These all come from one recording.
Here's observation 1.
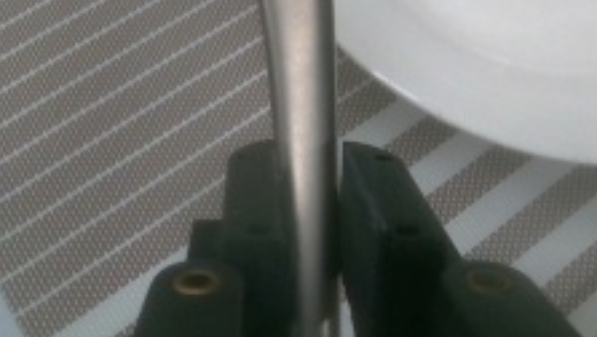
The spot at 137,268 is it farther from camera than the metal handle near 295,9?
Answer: Yes.
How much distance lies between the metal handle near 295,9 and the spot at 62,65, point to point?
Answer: 14.2 cm.
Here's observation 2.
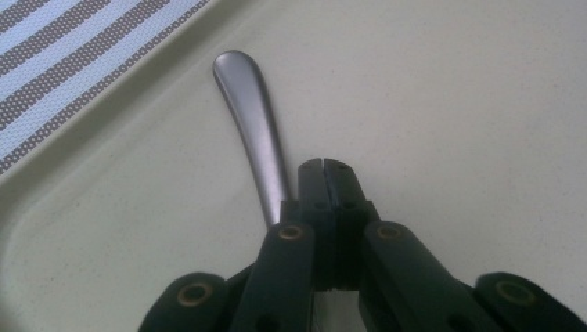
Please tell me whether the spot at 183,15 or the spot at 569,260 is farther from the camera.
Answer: The spot at 183,15.
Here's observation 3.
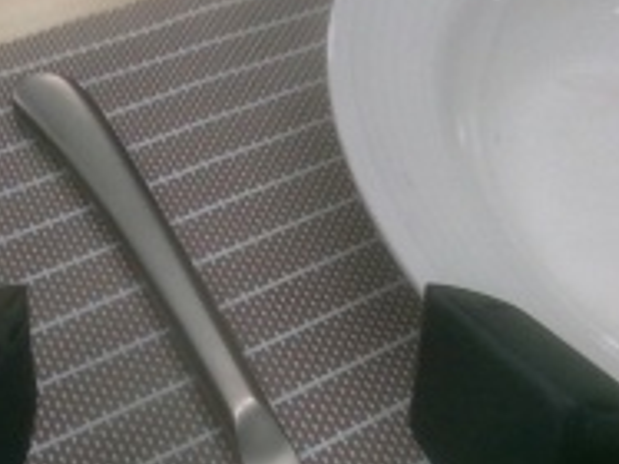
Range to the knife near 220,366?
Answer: 15.5 cm.
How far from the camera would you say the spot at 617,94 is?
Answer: 22.3 cm.
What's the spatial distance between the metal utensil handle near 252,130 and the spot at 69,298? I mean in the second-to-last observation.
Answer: 8.9 cm.
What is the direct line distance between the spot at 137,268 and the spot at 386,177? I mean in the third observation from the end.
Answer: 12.1 cm.
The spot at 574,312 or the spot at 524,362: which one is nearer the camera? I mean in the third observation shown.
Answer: The spot at 524,362.
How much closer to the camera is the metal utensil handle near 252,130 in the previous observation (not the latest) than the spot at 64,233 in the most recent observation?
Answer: 4.6 cm.
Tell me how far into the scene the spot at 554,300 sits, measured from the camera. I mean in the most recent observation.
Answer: 15.7 cm.
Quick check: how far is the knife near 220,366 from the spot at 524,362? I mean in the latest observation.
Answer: 8.4 cm.
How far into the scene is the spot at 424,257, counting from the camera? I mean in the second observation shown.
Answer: 6.2 cm.
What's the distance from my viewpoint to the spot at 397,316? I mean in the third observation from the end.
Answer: 7.8 cm.
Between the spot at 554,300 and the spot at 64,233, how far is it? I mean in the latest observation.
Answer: 10.8 cm.
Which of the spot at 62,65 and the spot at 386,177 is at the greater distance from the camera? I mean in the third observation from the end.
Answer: The spot at 62,65.
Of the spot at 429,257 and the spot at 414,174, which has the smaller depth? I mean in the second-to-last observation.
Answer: The spot at 429,257.
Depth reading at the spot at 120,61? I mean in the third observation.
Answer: 20.1 cm.
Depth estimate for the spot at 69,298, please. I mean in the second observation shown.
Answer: 10.6 cm.
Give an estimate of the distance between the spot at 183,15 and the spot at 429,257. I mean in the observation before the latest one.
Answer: 14.7 cm.
